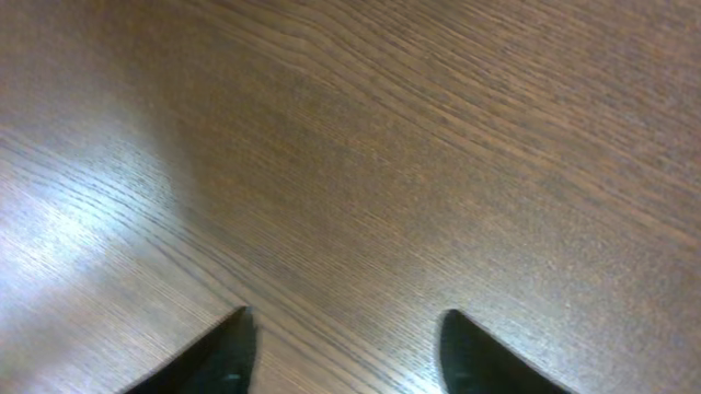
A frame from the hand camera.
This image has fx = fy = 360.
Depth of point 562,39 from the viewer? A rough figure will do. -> 0.18m
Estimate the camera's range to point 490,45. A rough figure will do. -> 0.19m
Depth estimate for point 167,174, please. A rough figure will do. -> 0.25m
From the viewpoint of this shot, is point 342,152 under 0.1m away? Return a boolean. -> False
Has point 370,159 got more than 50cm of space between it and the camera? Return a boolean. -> False
